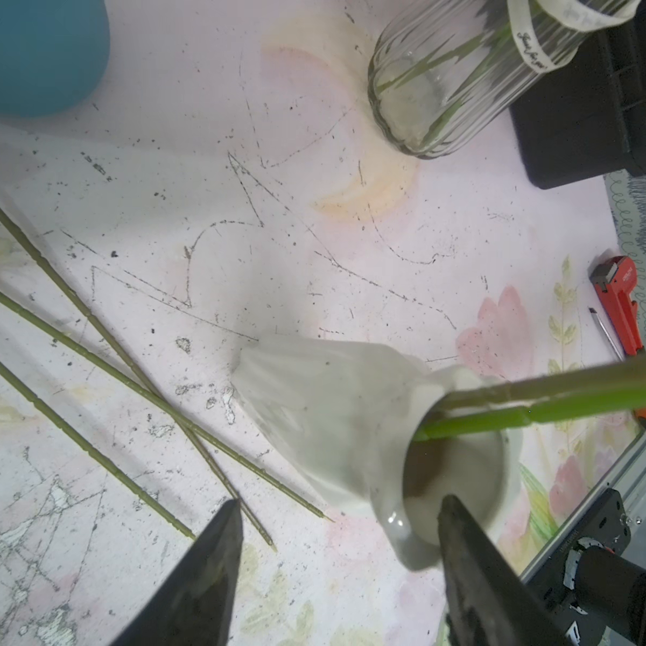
Q: Figure out the distance from the fingertips to the white vase located at (392,478). Roughly is fine. Write numbers in words.
A: Two centimetres
